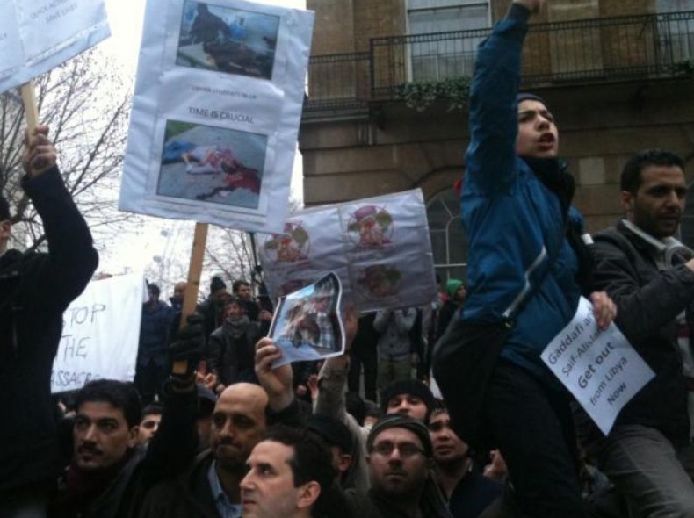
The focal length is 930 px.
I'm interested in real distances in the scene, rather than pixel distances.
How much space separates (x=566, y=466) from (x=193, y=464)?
1.91 m

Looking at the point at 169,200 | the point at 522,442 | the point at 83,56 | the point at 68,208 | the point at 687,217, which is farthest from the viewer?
the point at 83,56

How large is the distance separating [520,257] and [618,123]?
1311 cm

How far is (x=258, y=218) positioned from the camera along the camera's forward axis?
4.26 meters

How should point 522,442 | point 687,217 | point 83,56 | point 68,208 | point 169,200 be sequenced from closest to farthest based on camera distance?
point 522,442, point 68,208, point 169,200, point 687,217, point 83,56

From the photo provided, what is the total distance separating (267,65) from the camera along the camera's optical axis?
4340 mm

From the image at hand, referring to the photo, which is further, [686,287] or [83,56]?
[83,56]

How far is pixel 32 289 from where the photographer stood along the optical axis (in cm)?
358

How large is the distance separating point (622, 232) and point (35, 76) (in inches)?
98.6

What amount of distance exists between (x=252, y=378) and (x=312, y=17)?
6.25 meters

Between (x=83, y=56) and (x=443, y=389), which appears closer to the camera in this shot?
(x=443, y=389)

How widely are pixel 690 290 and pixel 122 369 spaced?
4.39m

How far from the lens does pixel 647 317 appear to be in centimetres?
313

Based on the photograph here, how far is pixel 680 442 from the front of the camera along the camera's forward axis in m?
3.29

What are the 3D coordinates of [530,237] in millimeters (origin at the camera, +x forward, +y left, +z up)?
(2969, -584, 69)

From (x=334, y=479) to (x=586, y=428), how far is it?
3.61ft

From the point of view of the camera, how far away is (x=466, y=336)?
2.92 meters

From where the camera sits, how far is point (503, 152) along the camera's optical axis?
2903mm

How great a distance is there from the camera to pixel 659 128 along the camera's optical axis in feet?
49.9

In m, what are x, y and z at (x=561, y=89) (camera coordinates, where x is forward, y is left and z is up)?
(15.00, -3.47, 2.73)

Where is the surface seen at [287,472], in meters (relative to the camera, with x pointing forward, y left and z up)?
(3.54, 0.23, -0.82)

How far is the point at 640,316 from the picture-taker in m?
3.14
